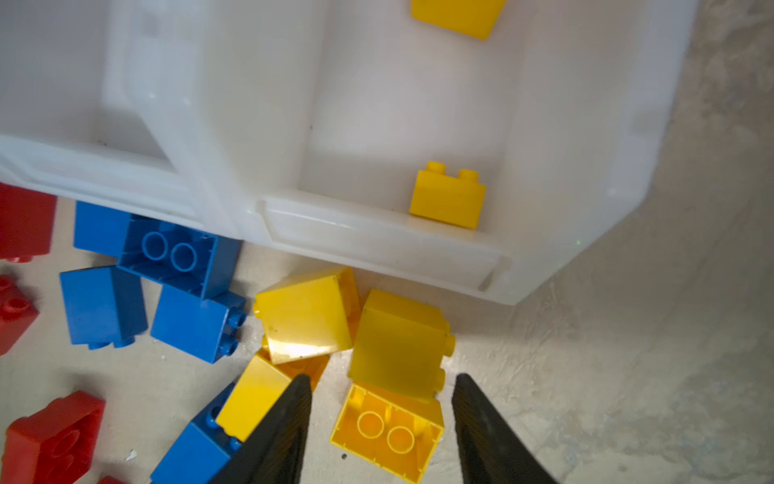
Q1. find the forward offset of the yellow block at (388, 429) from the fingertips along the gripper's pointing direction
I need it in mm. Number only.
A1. 20

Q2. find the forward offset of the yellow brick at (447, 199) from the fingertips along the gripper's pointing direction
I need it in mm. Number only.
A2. 57

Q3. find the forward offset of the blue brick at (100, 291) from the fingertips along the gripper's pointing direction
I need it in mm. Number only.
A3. 62

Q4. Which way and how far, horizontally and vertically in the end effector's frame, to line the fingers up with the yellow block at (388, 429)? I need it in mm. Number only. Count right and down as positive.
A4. (4, 55)

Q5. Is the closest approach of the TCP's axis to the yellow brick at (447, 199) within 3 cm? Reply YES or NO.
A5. NO

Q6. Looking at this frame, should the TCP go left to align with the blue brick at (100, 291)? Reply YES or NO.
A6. YES

